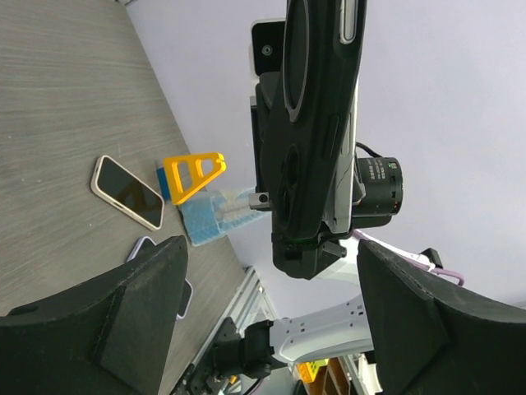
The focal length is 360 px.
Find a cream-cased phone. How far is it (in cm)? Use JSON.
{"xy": [118, 187], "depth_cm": 59.1}
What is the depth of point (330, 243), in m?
0.376
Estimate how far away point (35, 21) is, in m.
0.552
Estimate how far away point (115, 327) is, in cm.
8.3
